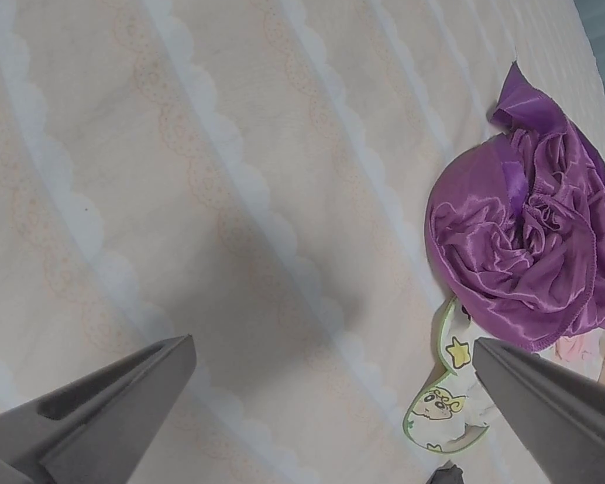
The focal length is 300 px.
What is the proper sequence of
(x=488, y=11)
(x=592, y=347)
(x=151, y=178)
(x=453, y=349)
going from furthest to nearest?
(x=592, y=347) → (x=488, y=11) → (x=453, y=349) → (x=151, y=178)

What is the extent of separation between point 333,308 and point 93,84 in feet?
0.563

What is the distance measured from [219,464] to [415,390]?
0.149m

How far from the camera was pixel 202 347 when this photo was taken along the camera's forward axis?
14.6cm

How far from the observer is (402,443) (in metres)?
0.220

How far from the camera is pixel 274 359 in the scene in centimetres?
16.5

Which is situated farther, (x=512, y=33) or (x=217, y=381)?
(x=512, y=33)

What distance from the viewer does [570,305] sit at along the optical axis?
179mm

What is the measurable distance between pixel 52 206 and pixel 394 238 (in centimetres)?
19.0

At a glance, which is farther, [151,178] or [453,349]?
[453,349]

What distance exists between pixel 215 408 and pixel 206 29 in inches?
7.79

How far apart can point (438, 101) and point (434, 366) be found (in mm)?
215

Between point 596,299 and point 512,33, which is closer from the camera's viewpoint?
point 596,299

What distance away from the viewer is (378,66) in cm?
18.3

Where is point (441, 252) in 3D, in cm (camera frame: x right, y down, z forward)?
(9.8, 0.9, 20.3)

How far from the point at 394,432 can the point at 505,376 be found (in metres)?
0.181

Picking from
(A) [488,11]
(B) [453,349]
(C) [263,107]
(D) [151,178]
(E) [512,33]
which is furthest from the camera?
(E) [512,33]

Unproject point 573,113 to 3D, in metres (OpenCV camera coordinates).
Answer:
(0.497, -0.221, 0.396)

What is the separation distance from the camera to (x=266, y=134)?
153mm

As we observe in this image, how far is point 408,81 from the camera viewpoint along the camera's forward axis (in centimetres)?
19.6

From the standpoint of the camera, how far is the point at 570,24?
46.0 cm

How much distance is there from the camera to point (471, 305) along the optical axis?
19.4cm

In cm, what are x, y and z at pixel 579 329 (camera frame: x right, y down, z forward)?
(22.2, 8.1, 18.8)
